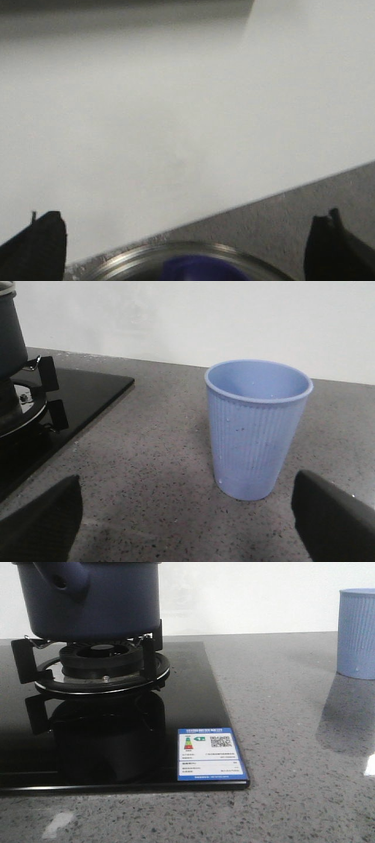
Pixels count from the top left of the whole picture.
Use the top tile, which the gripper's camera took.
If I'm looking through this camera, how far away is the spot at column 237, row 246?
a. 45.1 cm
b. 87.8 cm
a. 45.1 cm
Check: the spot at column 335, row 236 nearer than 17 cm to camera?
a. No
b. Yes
b. Yes
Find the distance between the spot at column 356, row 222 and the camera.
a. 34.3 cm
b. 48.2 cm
b. 48.2 cm
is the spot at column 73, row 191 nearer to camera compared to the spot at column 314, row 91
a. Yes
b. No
a. Yes
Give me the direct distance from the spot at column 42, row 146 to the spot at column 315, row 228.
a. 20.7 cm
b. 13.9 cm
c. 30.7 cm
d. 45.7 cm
c. 30.7 cm
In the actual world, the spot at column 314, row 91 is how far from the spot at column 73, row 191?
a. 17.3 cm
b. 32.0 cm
b. 32.0 cm
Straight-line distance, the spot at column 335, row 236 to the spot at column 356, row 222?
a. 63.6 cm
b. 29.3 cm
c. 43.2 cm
c. 43.2 cm
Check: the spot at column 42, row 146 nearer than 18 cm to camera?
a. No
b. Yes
a. No
